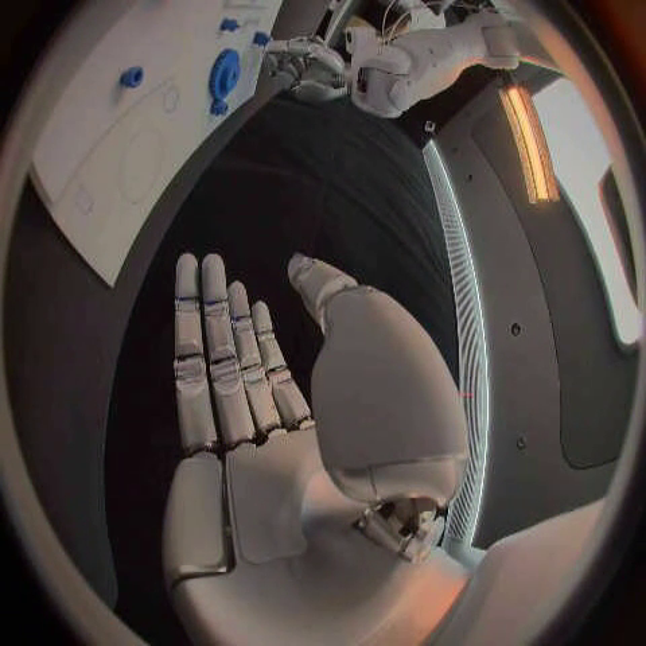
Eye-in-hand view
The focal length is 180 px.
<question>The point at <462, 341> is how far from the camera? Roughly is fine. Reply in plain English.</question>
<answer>Depth: 1.0 meters.</answer>
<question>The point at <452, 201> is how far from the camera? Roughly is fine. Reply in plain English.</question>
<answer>Depth: 1.5 meters.</answer>
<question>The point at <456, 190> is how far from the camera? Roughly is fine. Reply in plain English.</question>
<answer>Depth: 1.5 meters.</answer>
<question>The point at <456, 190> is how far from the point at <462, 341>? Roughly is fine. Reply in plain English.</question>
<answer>The distance is about 1.4 meters.</answer>
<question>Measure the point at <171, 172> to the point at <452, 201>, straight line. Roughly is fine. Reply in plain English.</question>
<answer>Around 2.3 meters, point to point.</answer>
